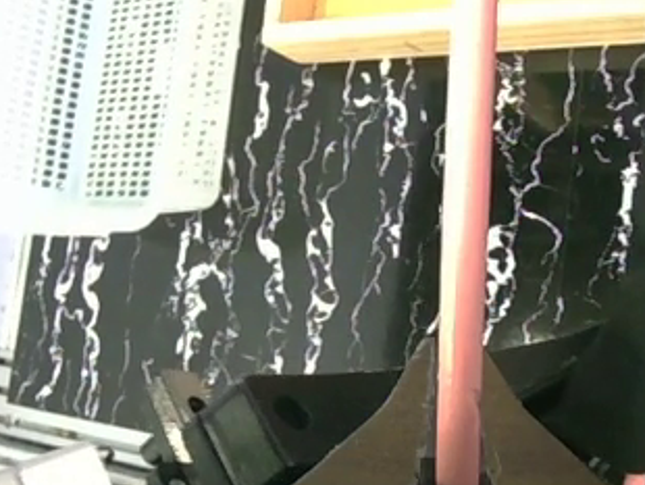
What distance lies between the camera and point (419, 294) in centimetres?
63.5

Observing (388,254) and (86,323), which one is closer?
(388,254)

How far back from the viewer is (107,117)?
87.0 cm

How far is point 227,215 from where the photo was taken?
76.5 cm

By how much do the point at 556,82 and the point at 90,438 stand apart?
549mm

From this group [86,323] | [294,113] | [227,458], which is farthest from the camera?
[86,323]

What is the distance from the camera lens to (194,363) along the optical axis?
2.491 feet

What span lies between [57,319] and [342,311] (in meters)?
0.35

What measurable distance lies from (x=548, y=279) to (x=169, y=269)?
375 millimetres

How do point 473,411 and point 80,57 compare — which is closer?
point 473,411

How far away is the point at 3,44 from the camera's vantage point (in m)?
0.84

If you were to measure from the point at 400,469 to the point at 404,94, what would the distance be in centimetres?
60.7

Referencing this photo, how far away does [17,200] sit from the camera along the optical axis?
0.84 m

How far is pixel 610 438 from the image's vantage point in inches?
6.62

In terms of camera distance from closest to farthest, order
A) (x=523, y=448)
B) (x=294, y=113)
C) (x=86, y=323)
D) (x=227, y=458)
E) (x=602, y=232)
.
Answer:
1. (x=523, y=448)
2. (x=227, y=458)
3. (x=602, y=232)
4. (x=294, y=113)
5. (x=86, y=323)

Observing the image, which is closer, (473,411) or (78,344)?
(473,411)

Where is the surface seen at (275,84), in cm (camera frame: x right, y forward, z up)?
(-4.0, 75.5, 14.2)

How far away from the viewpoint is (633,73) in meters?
0.56

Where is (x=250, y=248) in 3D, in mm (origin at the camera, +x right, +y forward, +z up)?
(-61, 742, -6)

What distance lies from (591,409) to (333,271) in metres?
0.51

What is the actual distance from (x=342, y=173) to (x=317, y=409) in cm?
54.2

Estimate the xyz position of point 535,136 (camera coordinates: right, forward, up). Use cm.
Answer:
(16.0, 59.7, 8.0)

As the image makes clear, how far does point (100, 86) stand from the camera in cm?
88.2
